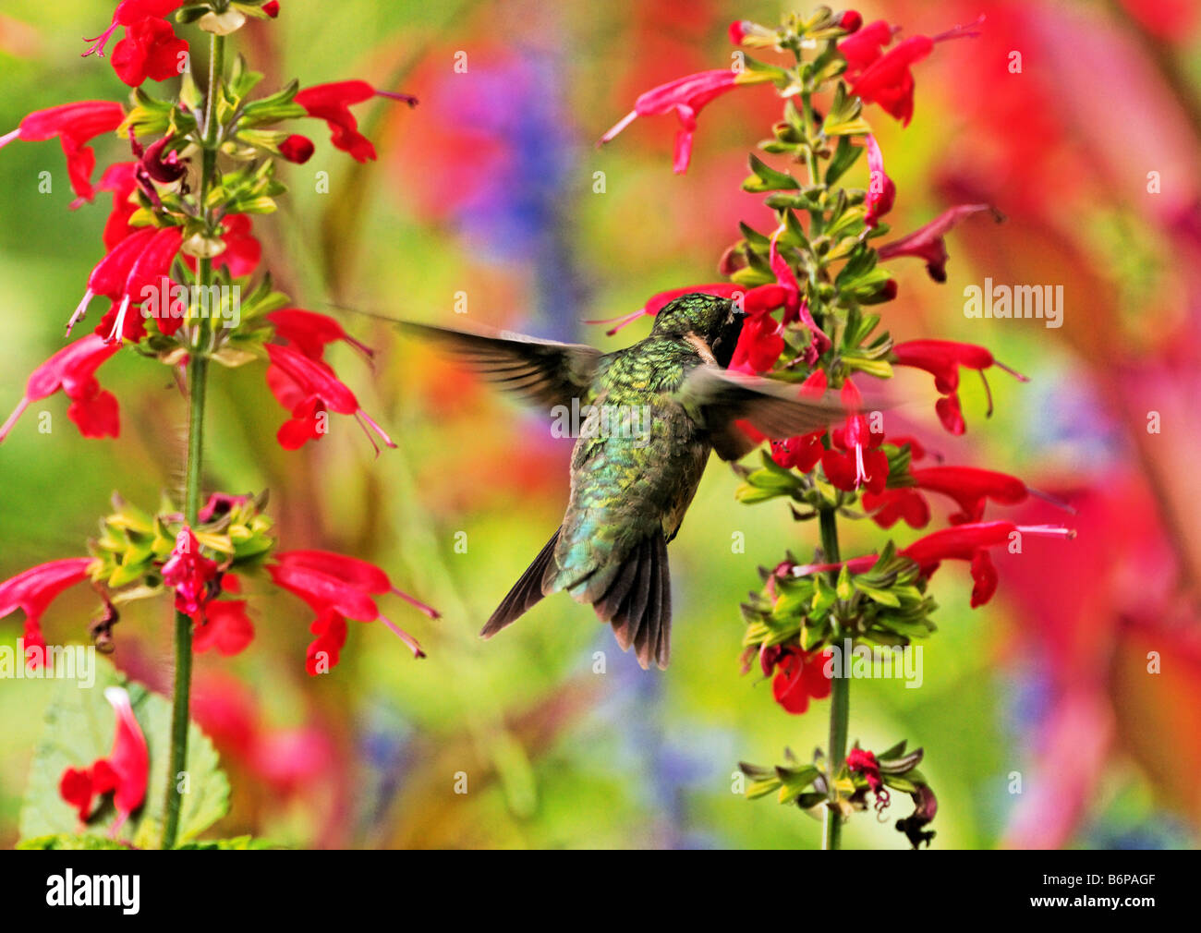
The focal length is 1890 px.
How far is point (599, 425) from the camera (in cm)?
40.4
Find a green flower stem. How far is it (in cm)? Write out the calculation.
Location: (192, 455)
Edge pixels: (175, 845), (216, 35)
Apparent size = √((216 − 175)² + (845 − 35)²) = 811 px
True size ≈ 14.2 cm
Distance = focal length × true size ÷ apparent size = 1890 × 14.2 ÷ 811 = 33.1 cm
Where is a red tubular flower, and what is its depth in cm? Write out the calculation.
Location: (957, 490)
Edge pixels: (864, 504), (1065, 504)
Apparent size = 1065 − 864 = 201 px
True size ≈ 3.9 cm
Distance = focal length × true size ÷ apparent size = 1890 × 3.9 ÷ 201 = 36.7 cm
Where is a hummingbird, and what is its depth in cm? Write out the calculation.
Location: (636, 463)
Edge pixels: (577, 599), (697, 293)
Apparent size = √((697 − 577)² + (599 − 293)²) = 329 px
True size ≈ 6.8 cm
Distance = focal length × true size ÷ apparent size = 1890 × 6.8 ÷ 329 = 39.1 cm
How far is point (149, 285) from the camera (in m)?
0.34
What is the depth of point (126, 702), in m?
0.36
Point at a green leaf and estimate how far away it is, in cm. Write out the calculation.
Location: (94, 740)
Edge pixels: (39, 742), (228, 795)
Apparent size = √((228 − 39)² + (795 − 742)²) = 196 px
True size ≈ 3.7 cm
Distance = focal length × true size ÷ apparent size = 1890 × 3.7 ÷ 196 = 35.7 cm
